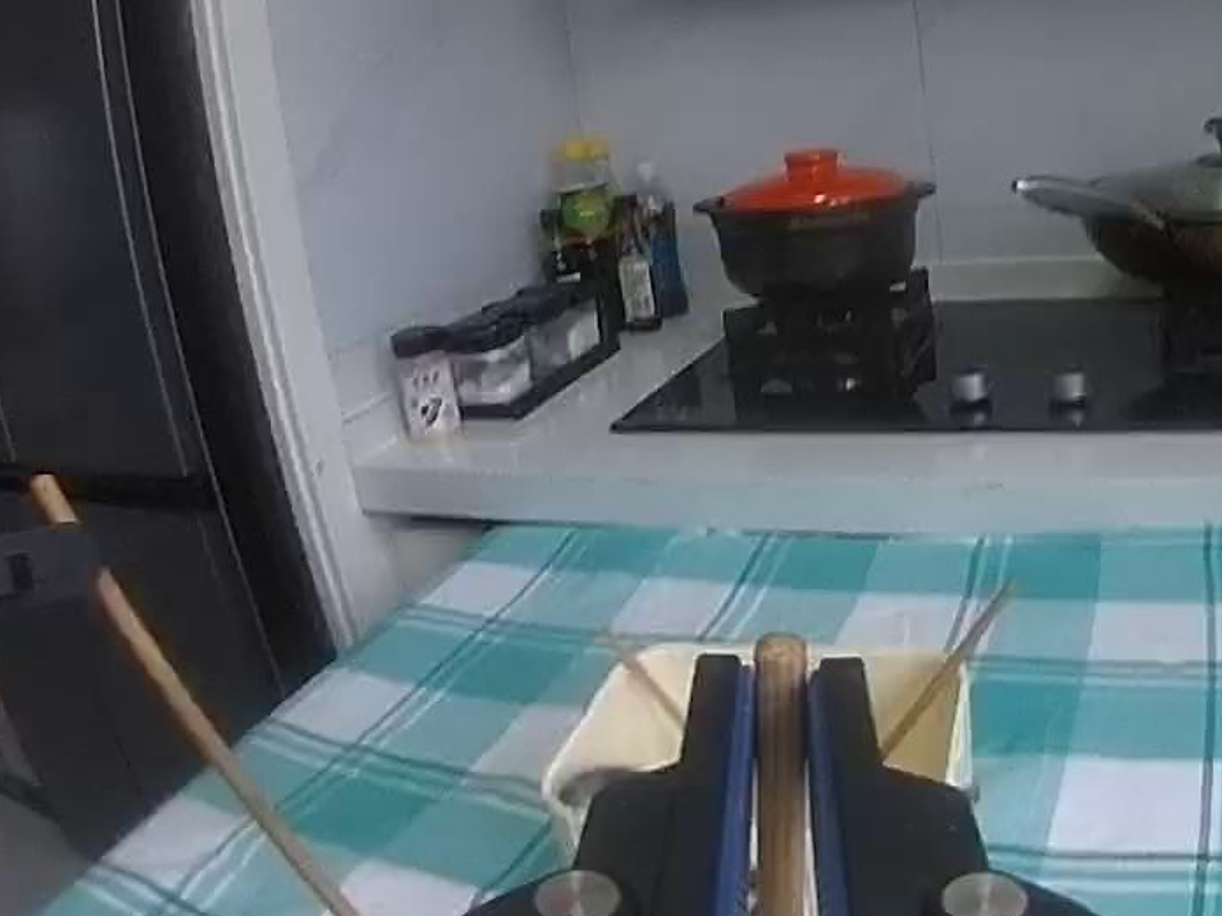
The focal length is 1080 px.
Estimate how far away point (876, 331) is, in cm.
106.5
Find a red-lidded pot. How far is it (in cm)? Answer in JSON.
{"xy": [825, 225], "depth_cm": 101.8}
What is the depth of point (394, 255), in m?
1.063
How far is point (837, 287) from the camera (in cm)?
106.0
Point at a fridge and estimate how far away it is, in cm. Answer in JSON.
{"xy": [23, 305], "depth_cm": 105.4}
